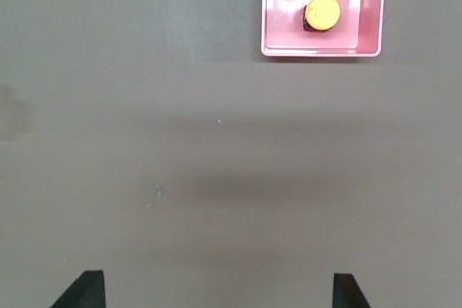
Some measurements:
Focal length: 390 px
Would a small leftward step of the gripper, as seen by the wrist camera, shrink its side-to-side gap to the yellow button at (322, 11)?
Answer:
no
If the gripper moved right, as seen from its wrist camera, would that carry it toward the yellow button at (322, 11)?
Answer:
yes
